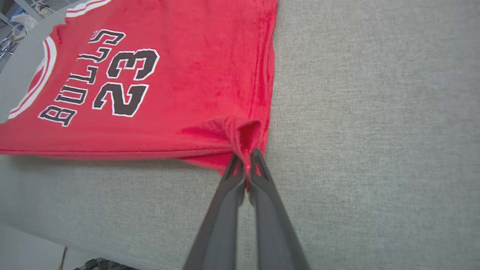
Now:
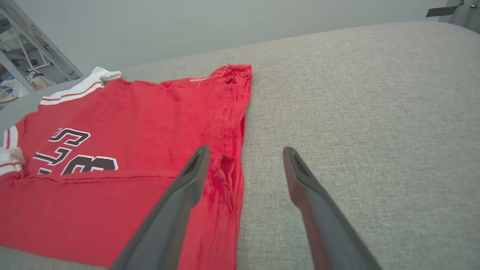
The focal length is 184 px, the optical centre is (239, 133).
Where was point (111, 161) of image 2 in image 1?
[152, 52]
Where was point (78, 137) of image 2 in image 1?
[115, 37]
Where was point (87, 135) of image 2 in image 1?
[123, 34]
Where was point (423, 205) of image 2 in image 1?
[441, 64]
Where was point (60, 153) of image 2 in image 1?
[102, 53]
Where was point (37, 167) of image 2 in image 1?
[84, 65]
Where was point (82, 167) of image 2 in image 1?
[126, 60]
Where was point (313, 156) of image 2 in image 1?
[344, 30]
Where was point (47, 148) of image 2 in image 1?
[89, 49]
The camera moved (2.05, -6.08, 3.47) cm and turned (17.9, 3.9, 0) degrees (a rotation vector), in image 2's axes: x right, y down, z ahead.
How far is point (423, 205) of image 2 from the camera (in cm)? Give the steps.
Same point in image 1: (441, 64)
Lens distortion: too large to triangulate
Estimated depth: about 12.6 cm
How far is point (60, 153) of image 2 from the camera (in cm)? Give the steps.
Same point in image 1: (102, 53)
Lens distortion: too large to triangulate
Estimated depth: about 23.5 cm
